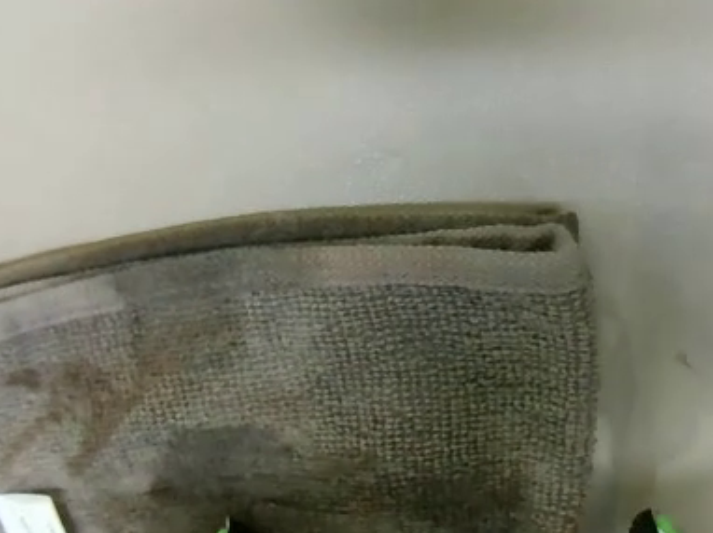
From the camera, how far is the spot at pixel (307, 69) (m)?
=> ~0.129 meters
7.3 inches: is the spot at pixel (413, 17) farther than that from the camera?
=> No
